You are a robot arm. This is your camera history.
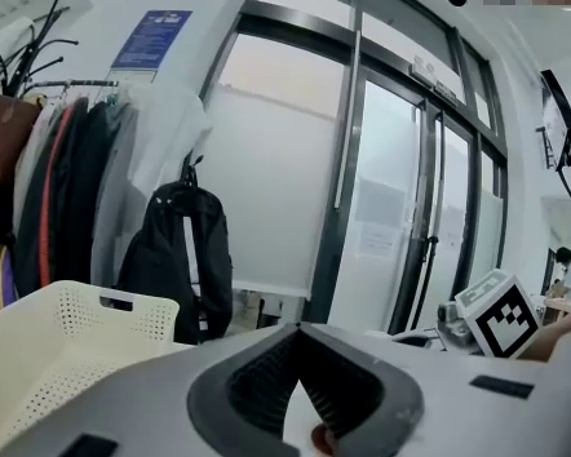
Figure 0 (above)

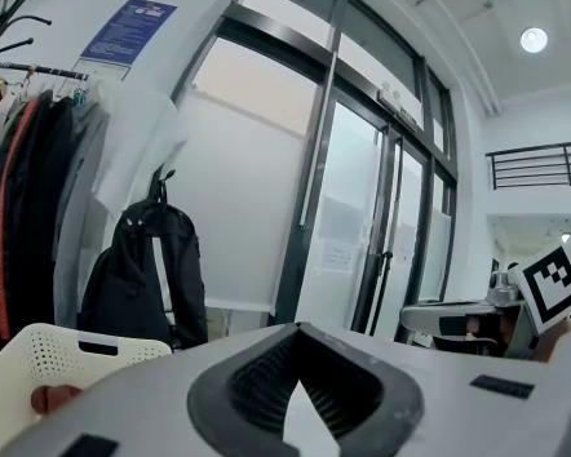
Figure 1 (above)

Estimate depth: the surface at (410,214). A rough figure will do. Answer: 1.86 m.
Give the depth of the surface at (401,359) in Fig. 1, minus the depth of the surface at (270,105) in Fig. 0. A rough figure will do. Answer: -1.09 m.
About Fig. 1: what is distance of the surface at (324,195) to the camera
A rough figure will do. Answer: 1.38 m.
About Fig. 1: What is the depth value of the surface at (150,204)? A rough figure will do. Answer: 0.51 m.
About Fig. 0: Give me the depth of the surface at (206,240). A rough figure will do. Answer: 0.59 m.
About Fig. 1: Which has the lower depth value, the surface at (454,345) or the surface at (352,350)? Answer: The surface at (352,350).
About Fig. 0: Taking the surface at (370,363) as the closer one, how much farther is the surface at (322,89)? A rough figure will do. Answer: 1.15 m.
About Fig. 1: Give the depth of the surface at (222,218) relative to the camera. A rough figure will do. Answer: 1.11 m.
